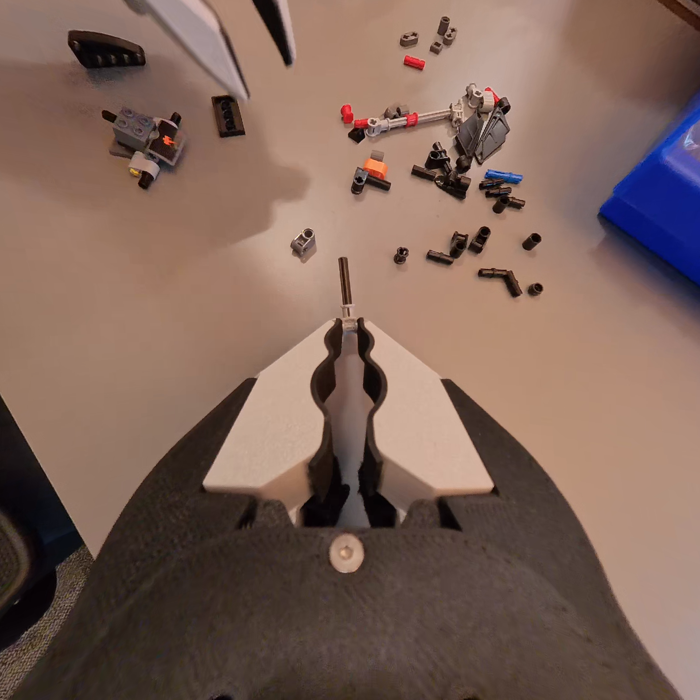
Question: So how far away from us is the thin black axle @ (344, 280) in this picture (centimeters)?
Answer: 14.8 cm

Question: Next, the distance between the small grey connector @ (303, 241) and the black grille tile @ (228, 115). Measure in centimeters.
Answer: 10.8 cm

Question: From the camera's point of view, is the spot at pixel (194, 37) more than 20 cm away? Reply YES or NO.
Answer: NO

